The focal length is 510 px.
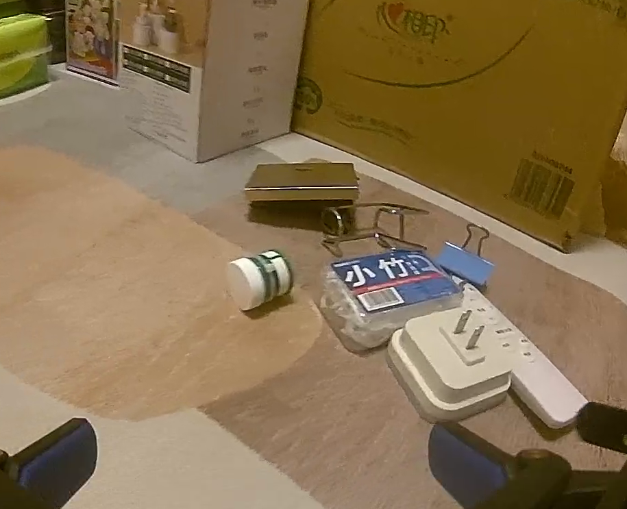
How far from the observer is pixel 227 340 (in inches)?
11.62

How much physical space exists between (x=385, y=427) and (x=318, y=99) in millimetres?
368

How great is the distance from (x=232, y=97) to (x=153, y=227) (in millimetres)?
158

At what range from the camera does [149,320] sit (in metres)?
0.295

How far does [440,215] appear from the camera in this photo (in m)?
0.463

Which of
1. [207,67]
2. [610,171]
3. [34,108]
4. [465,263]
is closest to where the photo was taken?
[465,263]

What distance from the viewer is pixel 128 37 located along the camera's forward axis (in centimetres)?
45.0

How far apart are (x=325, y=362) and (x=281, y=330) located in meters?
0.035

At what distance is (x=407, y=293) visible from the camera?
1.023ft

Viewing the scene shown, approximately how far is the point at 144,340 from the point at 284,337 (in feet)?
0.273

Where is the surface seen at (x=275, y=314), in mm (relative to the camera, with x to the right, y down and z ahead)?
(-24, 37, 321)

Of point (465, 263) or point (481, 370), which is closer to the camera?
point (481, 370)

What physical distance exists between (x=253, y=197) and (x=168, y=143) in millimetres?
146

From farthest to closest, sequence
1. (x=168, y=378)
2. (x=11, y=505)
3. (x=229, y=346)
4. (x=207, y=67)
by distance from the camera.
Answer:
(x=207, y=67) → (x=229, y=346) → (x=168, y=378) → (x=11, y=505)

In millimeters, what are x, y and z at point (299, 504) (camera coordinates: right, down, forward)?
(-5, 117, 220)

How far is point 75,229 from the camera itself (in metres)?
0.353

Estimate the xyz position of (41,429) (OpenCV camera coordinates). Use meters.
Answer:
(-0.135, 0.086, 0.218)

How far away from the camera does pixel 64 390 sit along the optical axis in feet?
0.791

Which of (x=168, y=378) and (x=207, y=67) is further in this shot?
(x=207, y=67)

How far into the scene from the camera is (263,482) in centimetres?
22.5

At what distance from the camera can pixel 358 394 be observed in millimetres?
281

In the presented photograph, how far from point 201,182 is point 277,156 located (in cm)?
9.8

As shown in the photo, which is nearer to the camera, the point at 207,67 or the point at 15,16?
the point at 207,67
